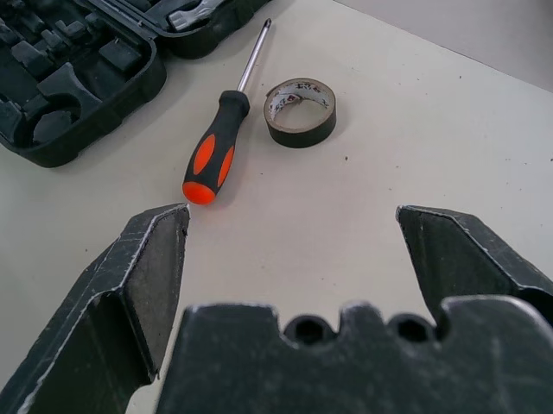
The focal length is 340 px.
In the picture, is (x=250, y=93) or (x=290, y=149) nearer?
(x=290, y=149)

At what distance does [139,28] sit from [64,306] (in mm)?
306

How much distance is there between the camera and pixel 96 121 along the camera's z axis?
0.850ft

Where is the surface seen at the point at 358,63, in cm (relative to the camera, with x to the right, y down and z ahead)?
(6.6, -11.5, 27.2)

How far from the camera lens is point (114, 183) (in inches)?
10.17

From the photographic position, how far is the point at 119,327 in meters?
0.062

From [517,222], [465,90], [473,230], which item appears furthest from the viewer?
[465,90]

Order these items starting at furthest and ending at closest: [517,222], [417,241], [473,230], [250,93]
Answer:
[250,93], [517,222], [417,241], [473,230]

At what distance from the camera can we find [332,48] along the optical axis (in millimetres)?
284

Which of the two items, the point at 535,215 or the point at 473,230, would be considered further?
the point at 535,215

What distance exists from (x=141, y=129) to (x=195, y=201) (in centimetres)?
10.2

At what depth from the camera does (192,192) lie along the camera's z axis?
0.716 ft

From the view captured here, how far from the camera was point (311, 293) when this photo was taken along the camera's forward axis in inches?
7.73

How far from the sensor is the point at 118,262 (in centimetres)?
6.4

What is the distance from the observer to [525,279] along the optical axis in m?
0.060

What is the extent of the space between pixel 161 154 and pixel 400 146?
0.576 ft

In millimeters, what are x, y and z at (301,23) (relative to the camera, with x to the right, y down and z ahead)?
(24, -165, 304)

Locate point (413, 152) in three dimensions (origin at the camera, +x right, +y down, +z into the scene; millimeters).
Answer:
(92, -37, 227)

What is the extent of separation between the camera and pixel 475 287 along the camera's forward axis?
0.068 metres

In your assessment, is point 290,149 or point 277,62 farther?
point 277,62

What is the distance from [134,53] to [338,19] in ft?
0.595

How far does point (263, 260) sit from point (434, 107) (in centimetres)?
16.1

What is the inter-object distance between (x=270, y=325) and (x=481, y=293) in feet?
0.145
